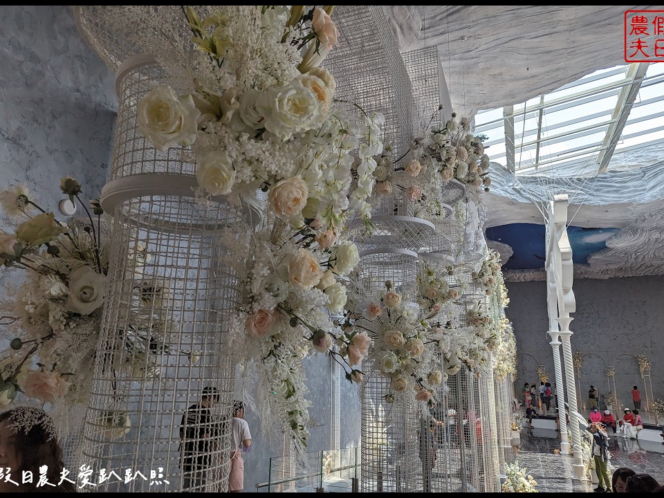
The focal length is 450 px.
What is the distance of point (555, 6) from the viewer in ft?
15.7

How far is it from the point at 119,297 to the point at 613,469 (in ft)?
34.3

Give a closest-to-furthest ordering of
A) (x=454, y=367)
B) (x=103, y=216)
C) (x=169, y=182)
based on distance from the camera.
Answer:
(x=169, y=182), (x=103, y=216), (x=454, y=367)

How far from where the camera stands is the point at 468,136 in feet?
9.62

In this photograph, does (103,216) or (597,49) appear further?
(597,49)

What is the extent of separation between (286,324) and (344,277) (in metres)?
1.43

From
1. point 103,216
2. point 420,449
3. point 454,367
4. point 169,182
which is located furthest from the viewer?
point 420,449

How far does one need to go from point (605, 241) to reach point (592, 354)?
5558mm

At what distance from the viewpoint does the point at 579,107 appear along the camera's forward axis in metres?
10.2

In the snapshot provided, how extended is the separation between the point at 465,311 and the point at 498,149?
902 centimetres

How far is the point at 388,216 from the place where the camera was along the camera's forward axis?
2725 mm

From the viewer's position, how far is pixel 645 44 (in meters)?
5.85

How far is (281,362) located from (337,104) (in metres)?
0.80

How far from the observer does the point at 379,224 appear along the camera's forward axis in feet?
9.19

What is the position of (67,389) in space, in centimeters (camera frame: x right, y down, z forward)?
(-75, 40, 128)

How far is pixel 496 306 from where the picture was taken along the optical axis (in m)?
8.38

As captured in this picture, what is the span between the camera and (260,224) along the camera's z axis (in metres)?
1.40

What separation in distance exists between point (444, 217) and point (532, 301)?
18021 mm

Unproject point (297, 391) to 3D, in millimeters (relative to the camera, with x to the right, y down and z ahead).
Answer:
(-98, 398, 1250)

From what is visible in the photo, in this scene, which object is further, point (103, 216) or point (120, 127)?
point (103, 216)

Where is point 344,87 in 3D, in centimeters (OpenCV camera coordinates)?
(8, -102, 281)

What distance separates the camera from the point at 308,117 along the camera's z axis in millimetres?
1072

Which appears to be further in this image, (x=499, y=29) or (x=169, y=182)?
(x=499, y=29)
